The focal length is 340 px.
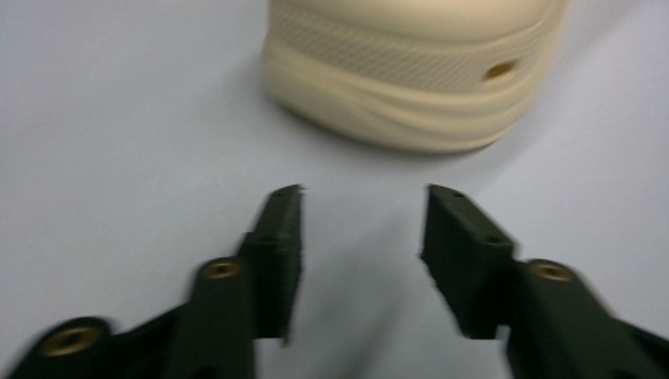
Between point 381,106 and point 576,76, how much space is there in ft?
0.450

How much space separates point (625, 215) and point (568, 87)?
0.076 metres

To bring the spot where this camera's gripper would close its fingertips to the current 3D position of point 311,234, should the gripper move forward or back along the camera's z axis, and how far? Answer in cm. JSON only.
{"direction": "forward", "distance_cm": 2.2}

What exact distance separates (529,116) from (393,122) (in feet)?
0.297

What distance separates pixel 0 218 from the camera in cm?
13.5

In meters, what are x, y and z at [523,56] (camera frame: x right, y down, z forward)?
(0.068, -0.048, 0.123)

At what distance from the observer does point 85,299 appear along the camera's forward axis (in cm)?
12.1

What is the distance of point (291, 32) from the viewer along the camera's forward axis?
119 millimetres

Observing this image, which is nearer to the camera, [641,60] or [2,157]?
[2,157]

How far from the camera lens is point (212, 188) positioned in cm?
14.4

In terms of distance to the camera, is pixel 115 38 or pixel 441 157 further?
pixel 115 38

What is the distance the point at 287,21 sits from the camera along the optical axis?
0.118m

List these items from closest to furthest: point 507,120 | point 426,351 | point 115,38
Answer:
1. point 426,351
2. point 507,120
3. point 115,38

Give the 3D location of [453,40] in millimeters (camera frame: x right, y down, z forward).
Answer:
(37, -47, 107)

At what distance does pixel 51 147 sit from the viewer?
5.98 inches

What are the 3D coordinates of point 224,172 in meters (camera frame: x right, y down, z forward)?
(-0.048, -0.007, 0.149)

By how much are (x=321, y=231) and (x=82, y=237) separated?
3.64 inches

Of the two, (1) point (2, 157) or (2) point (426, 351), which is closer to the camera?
(2) point (426, 351)

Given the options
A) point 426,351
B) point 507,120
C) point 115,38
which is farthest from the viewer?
point 115,38

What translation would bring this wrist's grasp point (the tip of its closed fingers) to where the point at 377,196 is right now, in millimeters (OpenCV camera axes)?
(9, -5, 32)

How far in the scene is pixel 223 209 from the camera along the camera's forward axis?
0.459ft

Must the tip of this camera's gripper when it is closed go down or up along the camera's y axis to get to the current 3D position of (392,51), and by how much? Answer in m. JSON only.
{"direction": "up", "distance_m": 0.052}

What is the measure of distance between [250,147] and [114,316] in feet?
0.272

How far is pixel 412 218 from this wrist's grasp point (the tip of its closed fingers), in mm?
35

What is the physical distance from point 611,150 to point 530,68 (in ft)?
0.225

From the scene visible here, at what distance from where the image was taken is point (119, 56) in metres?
0.182

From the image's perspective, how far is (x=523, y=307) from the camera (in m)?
0.063
